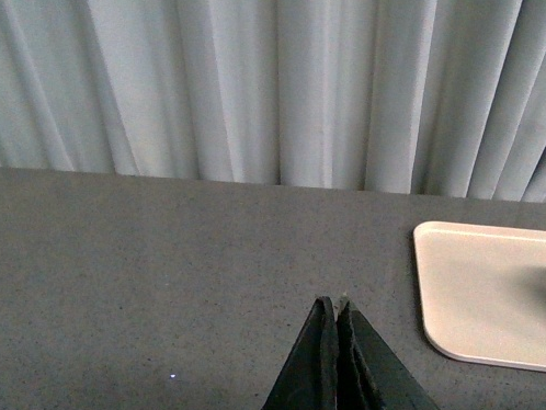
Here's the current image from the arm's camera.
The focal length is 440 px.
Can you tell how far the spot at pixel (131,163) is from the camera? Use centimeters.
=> 70.4 cm
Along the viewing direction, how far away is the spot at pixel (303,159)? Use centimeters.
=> 65.8 cm
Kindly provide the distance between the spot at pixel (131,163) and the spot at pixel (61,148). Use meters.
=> 0.117 m
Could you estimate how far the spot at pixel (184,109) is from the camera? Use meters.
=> 0.668 m
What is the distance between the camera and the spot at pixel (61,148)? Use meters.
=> 0.716 m
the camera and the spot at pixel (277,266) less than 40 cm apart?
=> no
